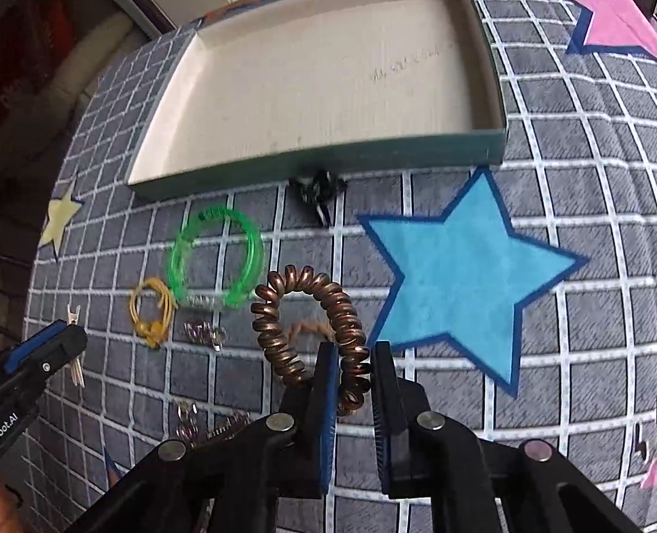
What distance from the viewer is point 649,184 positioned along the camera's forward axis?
0.496 feet

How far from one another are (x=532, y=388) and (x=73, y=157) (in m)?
0.580

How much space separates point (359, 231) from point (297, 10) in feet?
0.836

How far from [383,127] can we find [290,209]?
0.274 feet

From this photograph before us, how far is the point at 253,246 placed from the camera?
0.219 meters

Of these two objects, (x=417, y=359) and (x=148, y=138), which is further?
(x=148, y=138)

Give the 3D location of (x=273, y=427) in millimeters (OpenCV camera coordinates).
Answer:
(-13, 35, 72)

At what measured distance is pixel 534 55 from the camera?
0.663 feet

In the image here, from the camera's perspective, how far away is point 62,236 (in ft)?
1.137

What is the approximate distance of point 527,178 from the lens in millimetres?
183

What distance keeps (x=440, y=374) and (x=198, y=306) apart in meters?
0.162

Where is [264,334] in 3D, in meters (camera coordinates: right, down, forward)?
(-0.024, 0.026, 0.131)

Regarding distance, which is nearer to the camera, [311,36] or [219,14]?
[311,36]

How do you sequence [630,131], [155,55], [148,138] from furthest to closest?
1. [155,55]
2. [148,138]
3. [630,131]

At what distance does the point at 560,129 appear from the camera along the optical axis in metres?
0.182

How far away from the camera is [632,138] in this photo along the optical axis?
16.2 cm

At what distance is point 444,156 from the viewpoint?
7.52 inches

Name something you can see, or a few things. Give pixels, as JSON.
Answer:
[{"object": "copper coil tie", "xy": [304, 327]}]
